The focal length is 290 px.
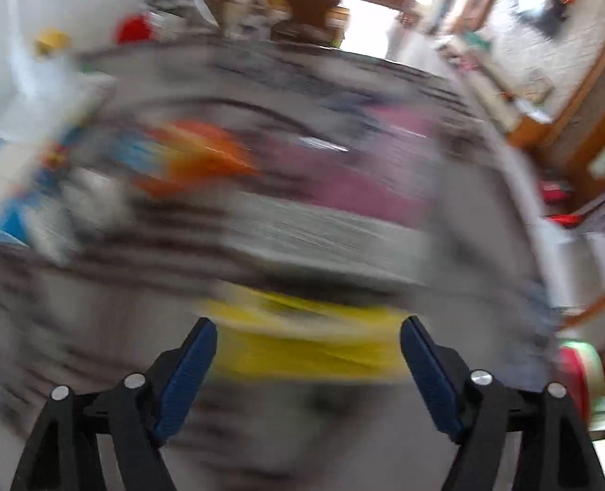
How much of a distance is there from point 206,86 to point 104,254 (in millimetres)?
261

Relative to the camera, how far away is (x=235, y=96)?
0.325 meters

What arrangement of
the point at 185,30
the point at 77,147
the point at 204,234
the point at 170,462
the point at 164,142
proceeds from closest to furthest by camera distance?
1. the point at 170,462
2. the point at 164,142
3. the point at 204,234
4. the point at 77,147
5. the point at 185,30

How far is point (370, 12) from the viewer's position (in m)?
3.283

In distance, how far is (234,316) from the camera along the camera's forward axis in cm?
16.0

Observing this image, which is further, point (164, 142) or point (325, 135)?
point (325, 135)

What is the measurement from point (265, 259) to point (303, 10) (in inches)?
21.28

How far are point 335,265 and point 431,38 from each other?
4855mm

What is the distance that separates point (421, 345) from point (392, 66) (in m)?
0.536

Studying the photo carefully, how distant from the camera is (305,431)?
0.530 feet

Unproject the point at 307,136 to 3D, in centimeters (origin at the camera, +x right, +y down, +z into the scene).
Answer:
(0.5, -11.9, 30.1)

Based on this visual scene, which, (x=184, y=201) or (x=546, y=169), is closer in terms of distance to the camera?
(x=184, y=201)

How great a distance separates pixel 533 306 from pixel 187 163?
1.198 ft

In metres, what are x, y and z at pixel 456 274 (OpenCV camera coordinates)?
(0.143, 0.027, 0.240)

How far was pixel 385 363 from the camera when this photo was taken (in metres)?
0.159

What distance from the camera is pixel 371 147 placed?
0.204 meters

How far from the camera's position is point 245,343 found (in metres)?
0.161

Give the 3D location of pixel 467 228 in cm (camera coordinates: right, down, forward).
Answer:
(17.5, -1.9, 27.2)

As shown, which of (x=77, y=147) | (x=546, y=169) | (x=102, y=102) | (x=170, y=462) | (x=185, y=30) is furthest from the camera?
(x=546, y=169)

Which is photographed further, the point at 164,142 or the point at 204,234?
the point at 204,234

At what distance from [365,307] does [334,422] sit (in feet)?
0.293

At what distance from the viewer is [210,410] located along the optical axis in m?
0.160

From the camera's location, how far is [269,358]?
0.520 ft
